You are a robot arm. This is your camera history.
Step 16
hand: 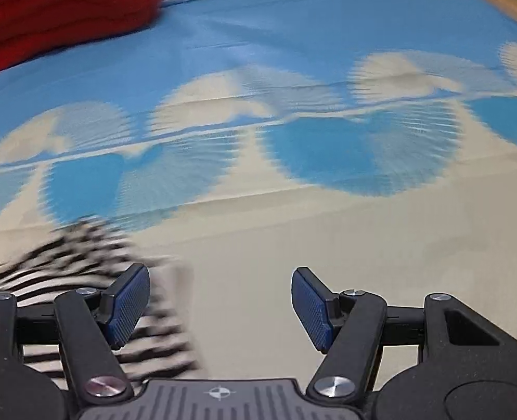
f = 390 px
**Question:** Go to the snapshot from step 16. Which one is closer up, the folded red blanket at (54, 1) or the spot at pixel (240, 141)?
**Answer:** Going with the spot at pixel (240, 141).

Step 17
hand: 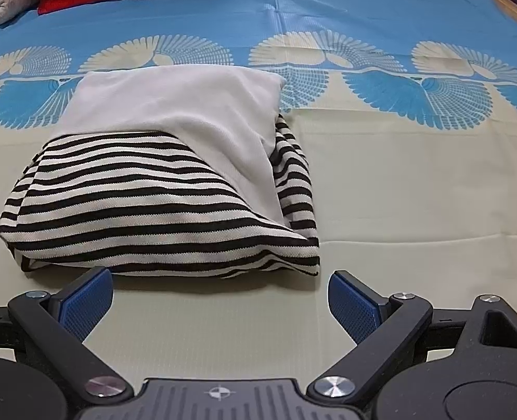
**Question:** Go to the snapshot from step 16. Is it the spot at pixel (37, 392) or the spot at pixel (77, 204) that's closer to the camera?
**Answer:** I'd say the spot at pixel (37, 392).

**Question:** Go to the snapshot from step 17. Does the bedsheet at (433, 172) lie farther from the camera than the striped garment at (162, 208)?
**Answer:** Yes

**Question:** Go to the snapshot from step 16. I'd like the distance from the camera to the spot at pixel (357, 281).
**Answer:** Estimated at 332 millimetres.

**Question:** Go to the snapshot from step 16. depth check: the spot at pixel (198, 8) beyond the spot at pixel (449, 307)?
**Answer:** Yes

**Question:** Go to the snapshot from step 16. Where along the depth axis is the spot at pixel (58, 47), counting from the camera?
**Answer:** 805 millimetres, roughly.

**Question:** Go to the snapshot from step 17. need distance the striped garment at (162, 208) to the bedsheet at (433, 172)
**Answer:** It comes to 317 millimetres.

